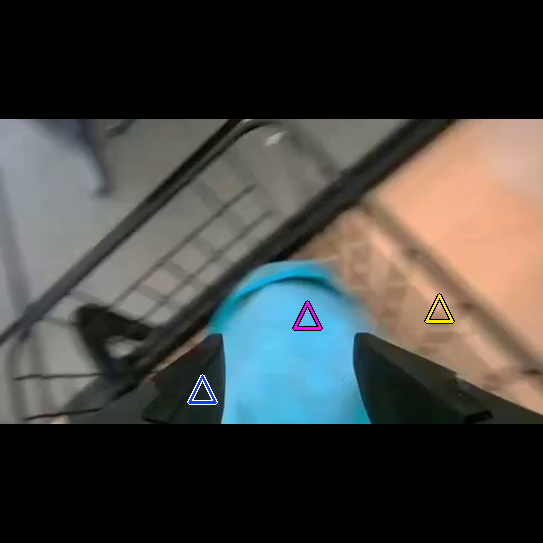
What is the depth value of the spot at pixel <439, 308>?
256mm
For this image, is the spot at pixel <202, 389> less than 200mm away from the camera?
yep
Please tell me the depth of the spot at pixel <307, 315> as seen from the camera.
244mm
